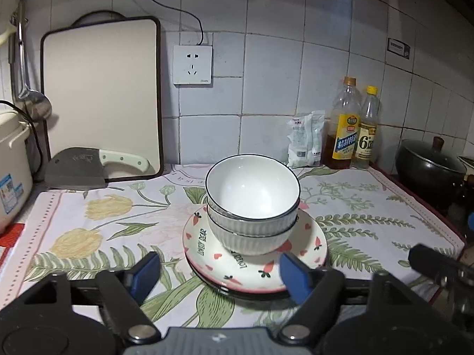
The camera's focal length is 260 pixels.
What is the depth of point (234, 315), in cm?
29.4
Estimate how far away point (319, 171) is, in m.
0.650
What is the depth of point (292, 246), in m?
0.367
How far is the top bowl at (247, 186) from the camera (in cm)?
32.6
